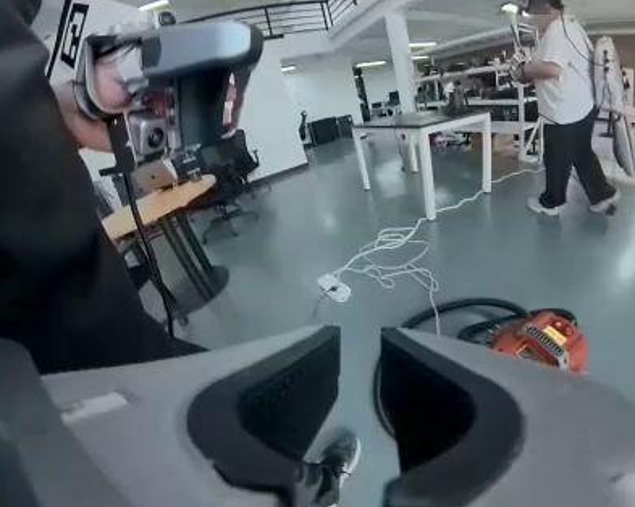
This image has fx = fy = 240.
Input: Could you check which is nearer to the camera, the vacuum cleaner at (546, 343) or the spot at pixel (492, 191)?
Output: vacuum cleaner at (546, 343)
Input: Which one is more distant from the lens: the spot at pixel (407, 217) or the spot at pixel (207, 2)?
Output: spot at pixel (207, 2)
Input: I want to know how far the spot at pixel (359, 255) is from the camera. Measure in m. Digits only.
Output: 1.7
Input: what is distance between the vacuum cleaner at (546, 343) and the spot at pixel (548, 192)
Measure in m. Digits only.
Output: 1.6
